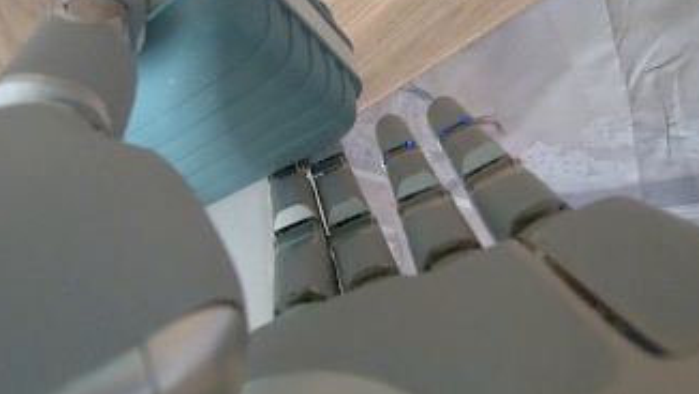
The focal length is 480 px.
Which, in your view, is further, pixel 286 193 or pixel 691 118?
pixel 691 118

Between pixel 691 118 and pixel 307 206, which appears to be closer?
pixel 307 206

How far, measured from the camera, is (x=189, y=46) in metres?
0.107

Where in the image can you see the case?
(245, 65)

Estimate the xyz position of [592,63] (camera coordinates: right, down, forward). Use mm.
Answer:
(212, -110, 433)

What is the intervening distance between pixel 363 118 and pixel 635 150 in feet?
1.344

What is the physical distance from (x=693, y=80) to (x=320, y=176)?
345 millimetres

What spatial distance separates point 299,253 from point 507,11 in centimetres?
42.0

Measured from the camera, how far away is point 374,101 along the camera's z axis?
2.304 feet

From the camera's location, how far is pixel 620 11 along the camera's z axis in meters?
0.408

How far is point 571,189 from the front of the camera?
0.466 m

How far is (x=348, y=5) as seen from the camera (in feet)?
1.204

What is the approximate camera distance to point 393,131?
16.6 cm

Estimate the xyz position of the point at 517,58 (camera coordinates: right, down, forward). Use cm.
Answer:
(17.0, -13.2, 49.8)

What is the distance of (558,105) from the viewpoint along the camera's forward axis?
1.524 feet

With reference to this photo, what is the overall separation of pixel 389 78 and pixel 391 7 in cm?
20.6

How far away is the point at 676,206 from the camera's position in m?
0.391
